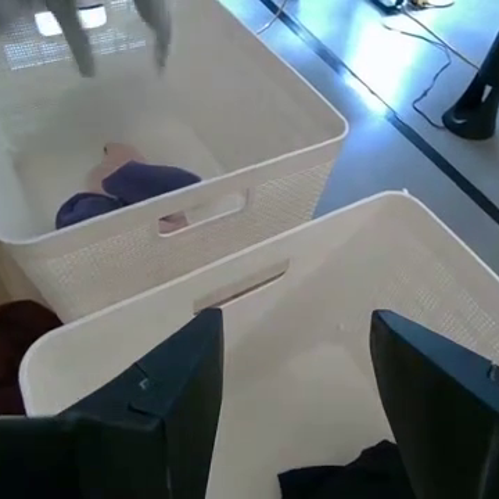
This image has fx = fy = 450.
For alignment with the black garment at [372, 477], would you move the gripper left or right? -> right
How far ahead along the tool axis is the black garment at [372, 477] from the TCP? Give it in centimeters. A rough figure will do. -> 19
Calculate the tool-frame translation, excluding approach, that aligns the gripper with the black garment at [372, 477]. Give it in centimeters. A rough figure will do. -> right by 8, down by 26
